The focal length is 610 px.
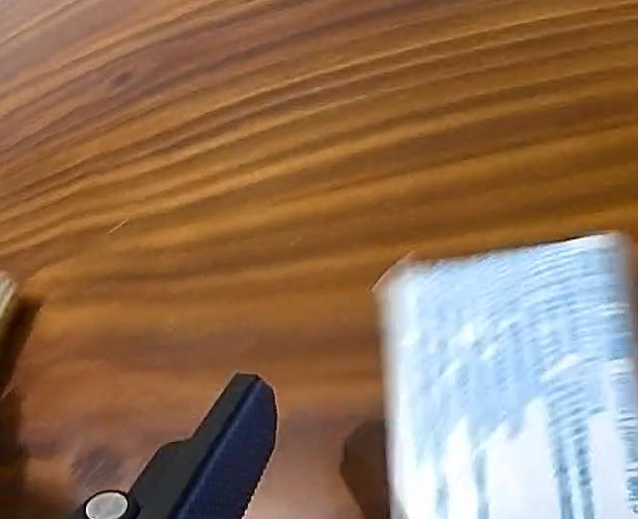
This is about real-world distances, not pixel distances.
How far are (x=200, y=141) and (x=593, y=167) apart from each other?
14.3cm

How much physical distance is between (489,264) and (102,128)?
211 millimetres

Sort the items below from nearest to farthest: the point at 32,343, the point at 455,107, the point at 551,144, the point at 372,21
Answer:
the point at 551,144, the point at 455,107, the point at 32,343, the point at 372,21

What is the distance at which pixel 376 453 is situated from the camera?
131 mm

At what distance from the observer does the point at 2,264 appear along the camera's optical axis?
0.243 metres

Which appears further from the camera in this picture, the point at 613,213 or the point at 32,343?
the point at 32,343

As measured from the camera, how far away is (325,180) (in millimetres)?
186

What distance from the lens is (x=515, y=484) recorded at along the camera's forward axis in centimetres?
9.7

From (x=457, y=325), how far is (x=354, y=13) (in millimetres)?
168

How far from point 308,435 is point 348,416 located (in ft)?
0.035

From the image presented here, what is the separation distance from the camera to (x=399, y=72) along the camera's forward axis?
0.203m

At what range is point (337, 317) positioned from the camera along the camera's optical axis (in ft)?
0.512

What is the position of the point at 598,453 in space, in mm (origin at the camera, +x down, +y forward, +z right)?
(35, 93, 47)

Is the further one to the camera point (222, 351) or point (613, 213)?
point (222, 351)

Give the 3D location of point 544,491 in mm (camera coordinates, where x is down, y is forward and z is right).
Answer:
(41, 94, 37)

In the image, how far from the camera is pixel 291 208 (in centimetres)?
18.5

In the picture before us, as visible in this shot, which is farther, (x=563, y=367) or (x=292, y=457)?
(x=292, y=457)

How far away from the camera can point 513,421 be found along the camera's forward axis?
103mm

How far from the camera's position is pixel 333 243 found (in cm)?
17.0

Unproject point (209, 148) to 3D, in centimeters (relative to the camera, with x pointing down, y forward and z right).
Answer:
(-4.0, 22.1, -4.1)

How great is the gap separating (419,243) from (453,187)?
0.020 meters

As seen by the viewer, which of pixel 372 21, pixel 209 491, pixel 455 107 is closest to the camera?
pixel 209 491

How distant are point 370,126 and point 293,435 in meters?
0.101
